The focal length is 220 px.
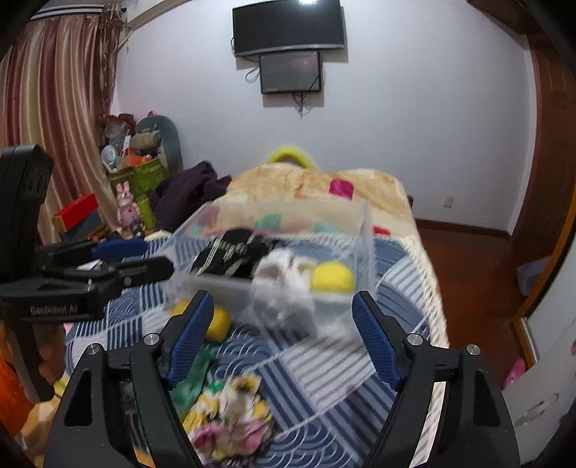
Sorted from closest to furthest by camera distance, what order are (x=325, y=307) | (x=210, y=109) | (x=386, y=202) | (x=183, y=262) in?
(x=325, y=307)
(x=183, y=262)
(x=386, y=202)
(x=210, y=109)

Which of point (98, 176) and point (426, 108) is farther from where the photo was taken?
point (98, 176)

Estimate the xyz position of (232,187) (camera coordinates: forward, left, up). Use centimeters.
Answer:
(82.2, 18.6, 20.1)

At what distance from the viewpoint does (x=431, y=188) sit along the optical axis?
1.352 metres

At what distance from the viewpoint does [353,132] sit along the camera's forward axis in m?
1.299

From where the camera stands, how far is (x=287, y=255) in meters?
0.226

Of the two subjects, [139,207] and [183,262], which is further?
[139,207]

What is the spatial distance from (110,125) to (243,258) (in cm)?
212.7

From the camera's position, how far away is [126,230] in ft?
3.184

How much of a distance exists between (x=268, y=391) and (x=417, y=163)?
1628mm

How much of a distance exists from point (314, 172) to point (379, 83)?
37.14 inches

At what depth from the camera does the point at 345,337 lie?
194mm

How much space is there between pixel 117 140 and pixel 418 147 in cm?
240.1

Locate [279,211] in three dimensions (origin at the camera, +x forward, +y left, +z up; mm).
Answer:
(327, 3, 43)

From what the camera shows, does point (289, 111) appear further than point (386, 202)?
Yes

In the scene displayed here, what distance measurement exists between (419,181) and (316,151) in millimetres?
789

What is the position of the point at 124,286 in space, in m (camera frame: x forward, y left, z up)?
(0.116, 0.102, -0.030)

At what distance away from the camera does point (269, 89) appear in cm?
118.9

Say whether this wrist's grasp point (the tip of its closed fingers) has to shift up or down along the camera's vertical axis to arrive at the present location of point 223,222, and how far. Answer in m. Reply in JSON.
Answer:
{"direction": "up", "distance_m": 0.065}

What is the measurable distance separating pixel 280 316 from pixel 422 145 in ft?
5.157

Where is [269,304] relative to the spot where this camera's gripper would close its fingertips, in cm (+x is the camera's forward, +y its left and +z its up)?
(6.2, 1.2, -2.0)

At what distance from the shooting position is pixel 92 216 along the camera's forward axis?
865 millimetres

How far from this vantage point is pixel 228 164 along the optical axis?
5.316 feet

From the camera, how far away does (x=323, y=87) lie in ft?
3.844

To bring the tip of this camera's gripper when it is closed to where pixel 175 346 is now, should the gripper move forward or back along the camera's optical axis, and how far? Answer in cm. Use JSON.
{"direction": "back", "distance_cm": 5.9}

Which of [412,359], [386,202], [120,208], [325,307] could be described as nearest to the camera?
[412,359]

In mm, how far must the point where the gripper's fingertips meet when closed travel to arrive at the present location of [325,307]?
57
